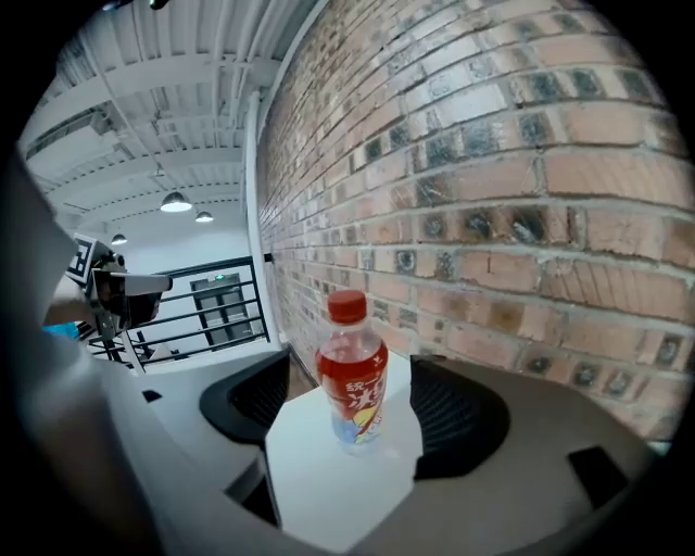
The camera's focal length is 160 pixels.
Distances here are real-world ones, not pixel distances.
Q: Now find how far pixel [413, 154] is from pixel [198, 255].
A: 6.236 m.
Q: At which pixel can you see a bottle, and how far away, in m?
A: [351, 376], 0.120 m
